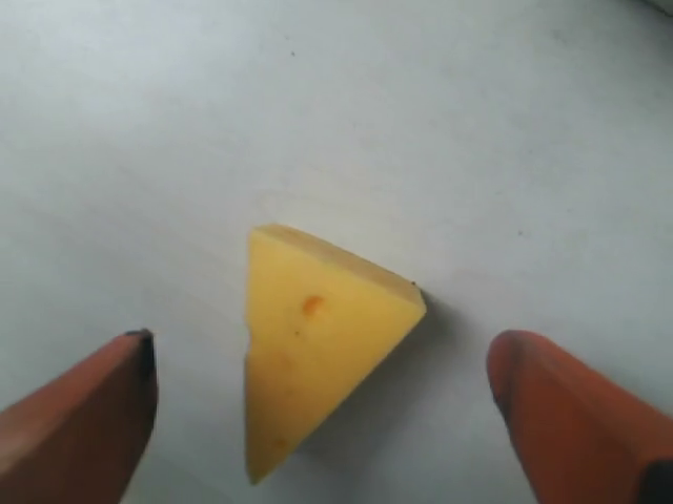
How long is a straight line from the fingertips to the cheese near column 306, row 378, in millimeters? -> The fingertips are 22 mm from the cheese near column 306, row 378.
